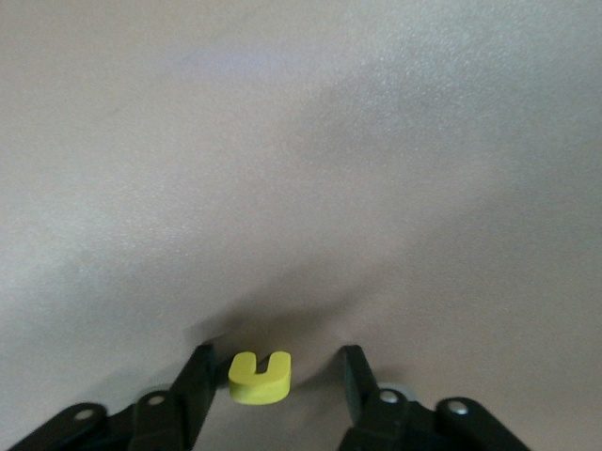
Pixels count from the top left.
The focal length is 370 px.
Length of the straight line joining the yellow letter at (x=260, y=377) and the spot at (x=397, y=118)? 11.3cm
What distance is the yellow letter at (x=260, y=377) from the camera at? 13.8cm
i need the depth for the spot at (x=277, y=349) 15.6cm
